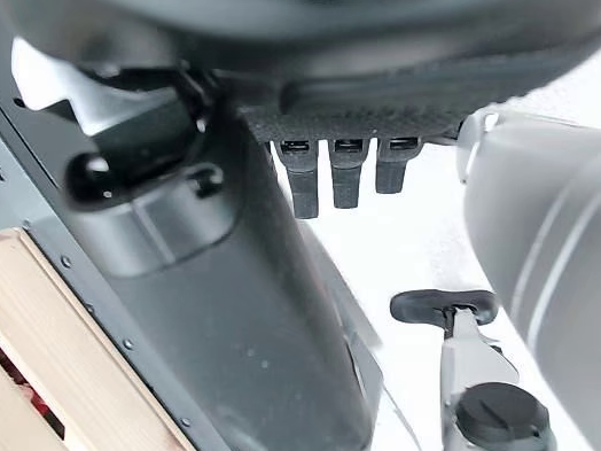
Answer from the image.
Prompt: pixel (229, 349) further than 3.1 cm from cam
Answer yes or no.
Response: Yes

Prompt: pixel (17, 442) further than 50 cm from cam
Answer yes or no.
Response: No

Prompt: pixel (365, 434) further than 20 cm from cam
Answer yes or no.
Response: No

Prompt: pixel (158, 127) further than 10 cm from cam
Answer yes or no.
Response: No

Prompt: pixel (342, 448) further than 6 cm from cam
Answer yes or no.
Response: Yes

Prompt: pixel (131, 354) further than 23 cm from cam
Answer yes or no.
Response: Yes

